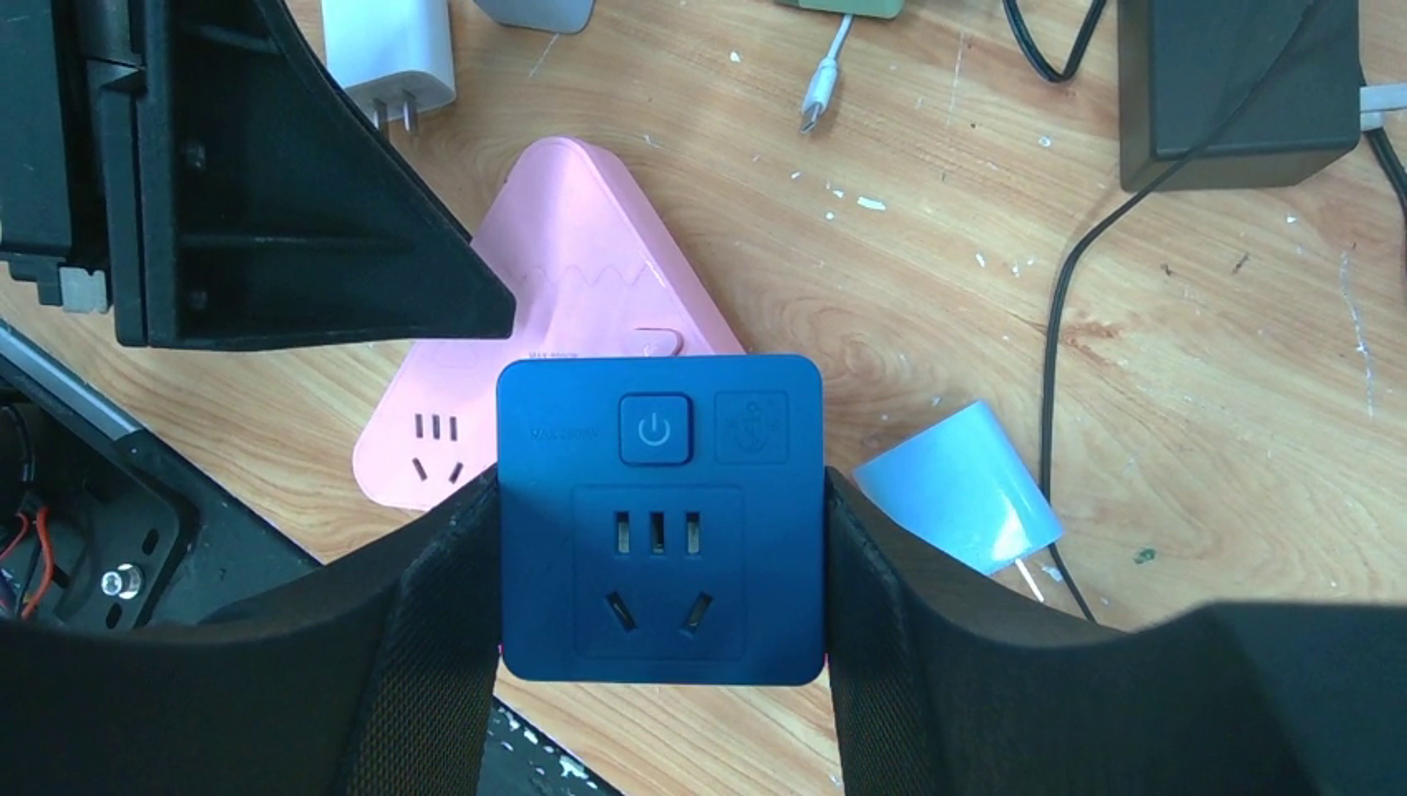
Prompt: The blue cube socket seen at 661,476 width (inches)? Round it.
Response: It's about 2in across.

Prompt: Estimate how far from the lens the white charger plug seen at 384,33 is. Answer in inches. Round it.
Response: 10in, roughly.

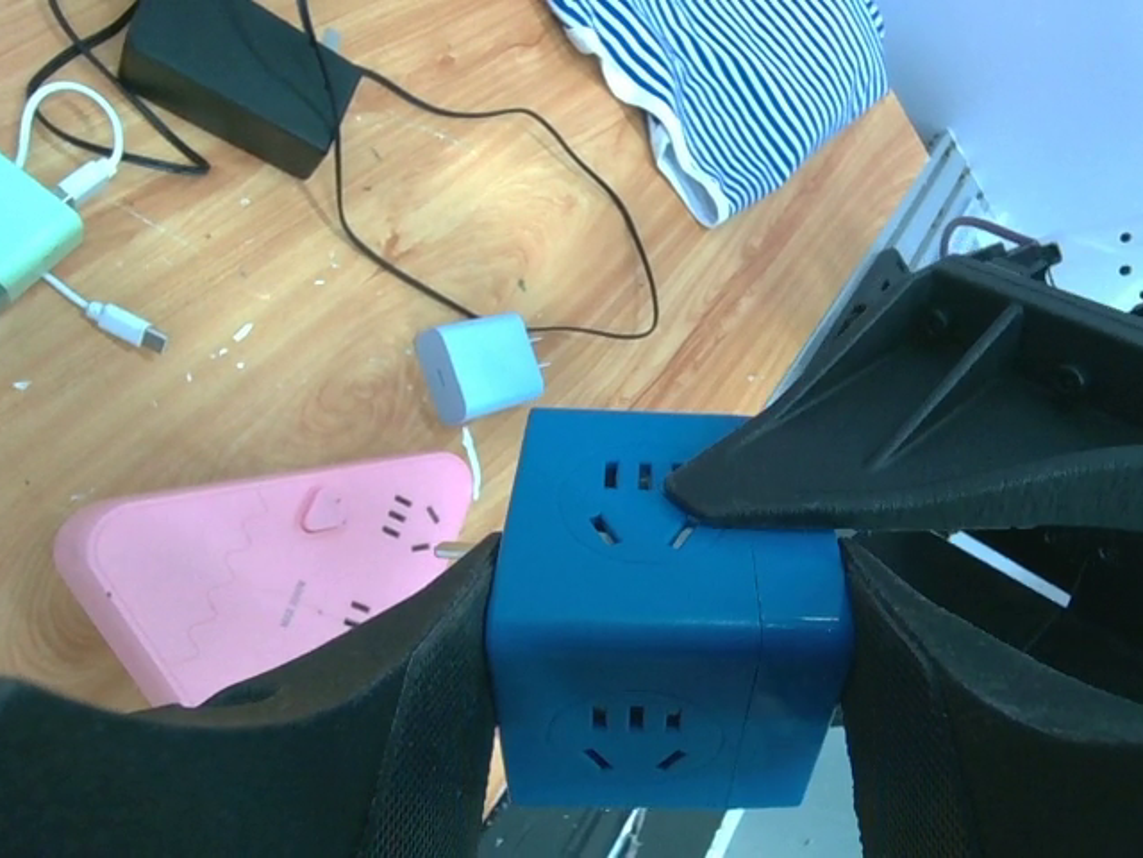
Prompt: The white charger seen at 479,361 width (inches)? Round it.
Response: It's about 2in across.

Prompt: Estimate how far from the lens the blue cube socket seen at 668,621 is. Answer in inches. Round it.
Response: 5in, roughly.

